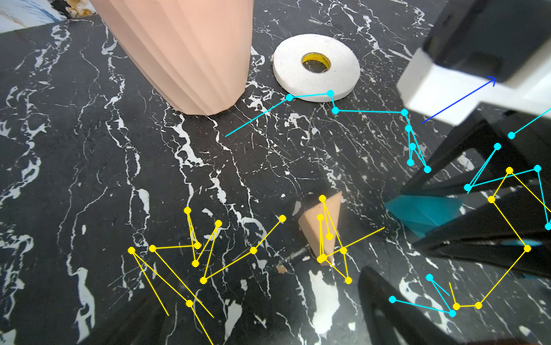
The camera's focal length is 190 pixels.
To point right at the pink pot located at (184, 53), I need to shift 7 cm to the left and 9 cm up.
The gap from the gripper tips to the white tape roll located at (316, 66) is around 27 cm.
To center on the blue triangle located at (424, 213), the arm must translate right.
